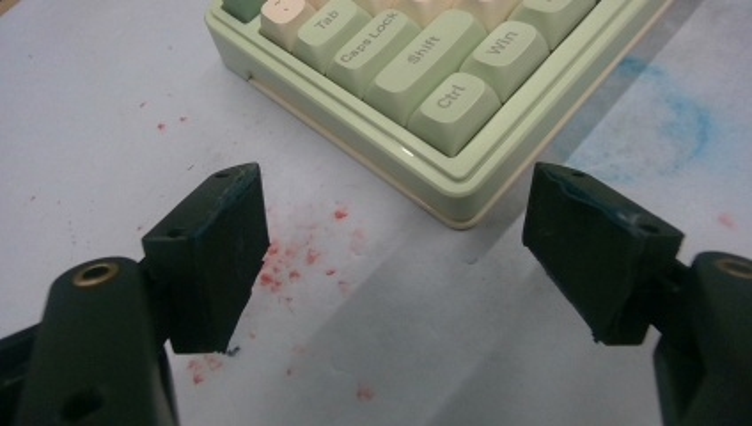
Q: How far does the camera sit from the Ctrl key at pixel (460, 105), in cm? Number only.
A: 10.7
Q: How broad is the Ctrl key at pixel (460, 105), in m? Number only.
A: 0.022
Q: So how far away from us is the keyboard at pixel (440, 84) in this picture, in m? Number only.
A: 0.117
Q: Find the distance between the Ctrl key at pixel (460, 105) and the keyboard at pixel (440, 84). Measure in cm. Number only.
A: 1.4
